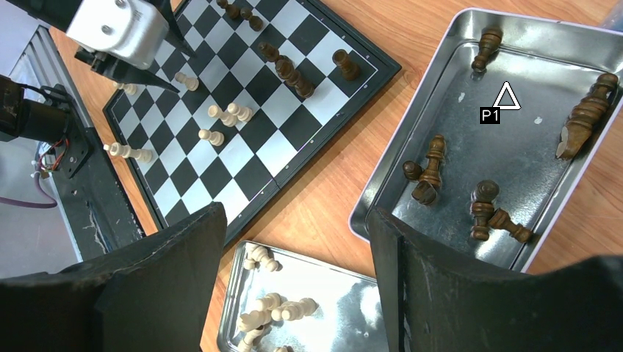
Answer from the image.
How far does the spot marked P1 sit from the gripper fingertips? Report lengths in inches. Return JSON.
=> {"result_in": 8.3}
